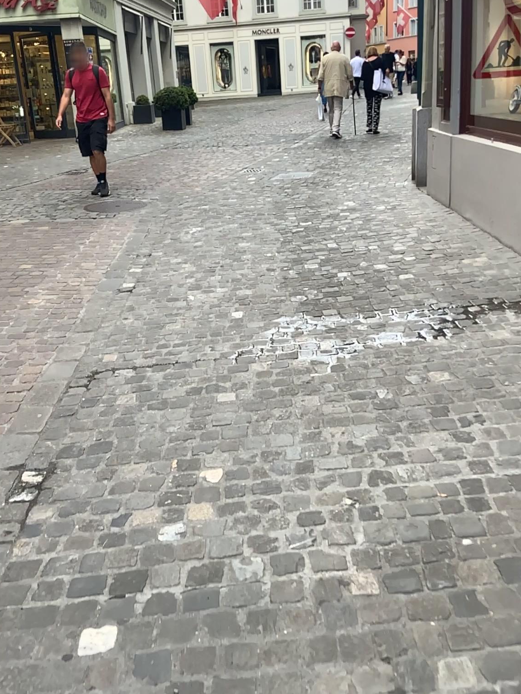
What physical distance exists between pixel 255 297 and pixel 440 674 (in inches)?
118

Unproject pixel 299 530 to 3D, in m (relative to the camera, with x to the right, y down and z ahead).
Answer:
(0.12, 0.56, 2.25)

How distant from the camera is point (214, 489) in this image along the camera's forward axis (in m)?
2.51

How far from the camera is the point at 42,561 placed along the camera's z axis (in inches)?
88.0

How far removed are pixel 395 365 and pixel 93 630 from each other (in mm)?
1843

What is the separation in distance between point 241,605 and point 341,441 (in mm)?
905

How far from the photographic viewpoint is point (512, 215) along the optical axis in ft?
15.8

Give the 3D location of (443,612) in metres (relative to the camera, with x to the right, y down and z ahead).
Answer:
(0.46, 0.67, 1.86)

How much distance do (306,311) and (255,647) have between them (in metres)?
2.52

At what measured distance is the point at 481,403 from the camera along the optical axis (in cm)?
288

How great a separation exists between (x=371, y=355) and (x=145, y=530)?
1523 millimetres

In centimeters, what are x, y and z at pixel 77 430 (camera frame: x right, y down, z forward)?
(-76, 35, 303)

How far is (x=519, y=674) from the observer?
1665mm

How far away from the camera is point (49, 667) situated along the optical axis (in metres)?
1.84

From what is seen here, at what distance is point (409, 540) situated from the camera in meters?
2.15

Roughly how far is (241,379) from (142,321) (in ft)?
3.61

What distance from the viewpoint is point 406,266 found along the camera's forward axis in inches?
189

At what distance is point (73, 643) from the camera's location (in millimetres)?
1899
